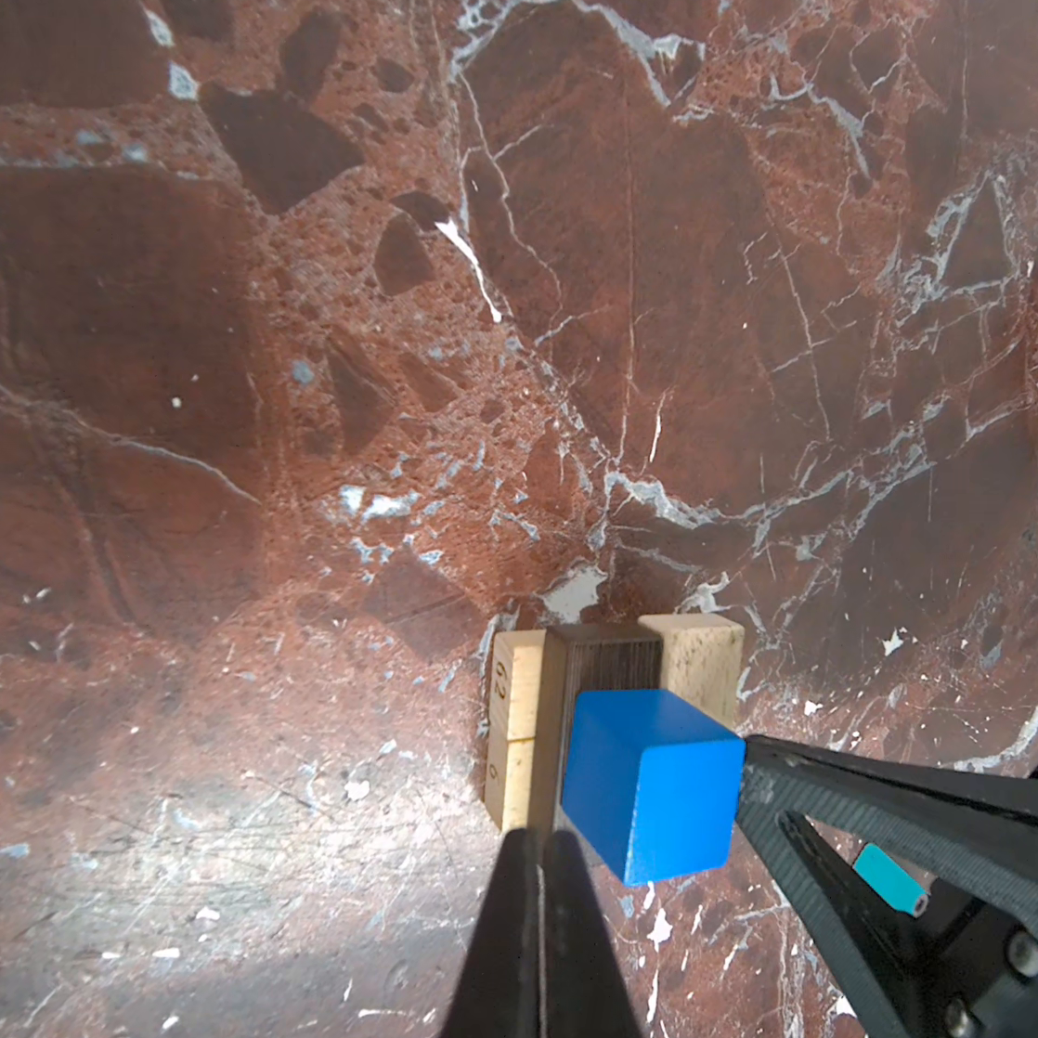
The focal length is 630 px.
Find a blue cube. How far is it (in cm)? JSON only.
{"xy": [655, 764], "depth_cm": 13.5}
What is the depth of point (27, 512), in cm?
12.9
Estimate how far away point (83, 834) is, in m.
0.140
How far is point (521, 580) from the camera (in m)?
0.182
